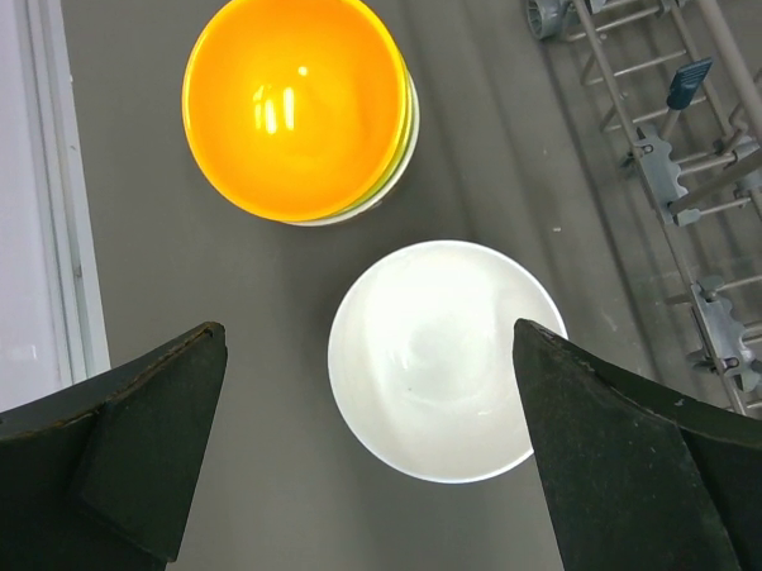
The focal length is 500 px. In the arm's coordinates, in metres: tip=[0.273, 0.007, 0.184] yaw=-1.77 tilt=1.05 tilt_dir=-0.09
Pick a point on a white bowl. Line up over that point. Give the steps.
White bowl: pixel (423, 329)
Going straight down, the gripper lands at: (420, 341)
Offset right in the picture ≈ 0.002 m
Offset up in the picture ≈ 0.007 m
Picture right, in the arm's axes = (cos(yaw), sin(yaw)) = (cos(-1.77), sin(-1.77)) = (-0.198, -0.980)
Picture up, in the arm's axes = (-sin(yaw), cos(yaw)) = (0.980, -0.198)
Move = offset right × picture right + offset up × picture up = 0.002 × (-0.198, -0.980) + 0.007 × (0.980, -0.198) = (0.006, -0.003) m
Target = tip + move = (0.273, 0.007) + (0.006, -0.003) = (0.279, 0.004) m
Length of the move = √(0.006² + (-0.003)²) = 0.007 m
Lined up before the move (within 0.02 m)? 0.007 < 0.02, so yes
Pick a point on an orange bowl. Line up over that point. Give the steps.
Orange bowl: pixel (296, 82)
Going straight down, the gripper lands at: (420, 341)
Offset right in the picture ≈ -0.053 m
Offset up in the picture ≈ 0.133 m
Picture right, in the arm's axes = (cos(yaw), sin(yaw)) = (cos(-1.77), sin(-1.77)) = (-0.198, -0.980)
Picture up, in the arm's axes = (-sin(yaw), cos(yaw)) = (0.980, -0.198)
Move = offset right × picture right + offset up × picture up = -0.053 × (-0.198, -0.980) + 0.133 × (0.980, -0.198) = (0.141, 0.026) m
Target = tip + move = (0.273, 0.007) + (0.141, 0.026) = (0.414, 0.033) m
Length of the move = √(0.141² + 0.026²) = 0.143 m
Lined up before the move (within 0.02 m)? 0.143 ≥ 0.02, so no
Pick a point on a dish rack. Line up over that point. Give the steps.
Dish rack: pixel (614, 23)
Going straight down, the gripper lands at: (420, 341)
Offset right in the picture ≈ 0.125 m
Offset up in the picture ≈ 0.193 m
Picture right, in the arm's axes = (cos(yaw), sin(yaw)) = (cos(-1.77), sin(-1.77)) = (-0.198, -0.980)
Picture up, in the arm's axes = (-sin(yaw), cos(yaw)) = (0.980, -0.198)
Move = offset right × picture right + offset up × picture up = 0.125 × (-0.198, -0.980) + 0.193 × (0.980, -0.198) = (0.164, -0.161) m
Target = tip + move = (0.273, 0.007) + (0.164, -0.161) = (0.437, -0.154) m
Length of the move = √(0.164² + (-0.161)²) = 0.230 m
Lined up before the move (within 0.02 m)? 0.230 ≥ 0.02, so no
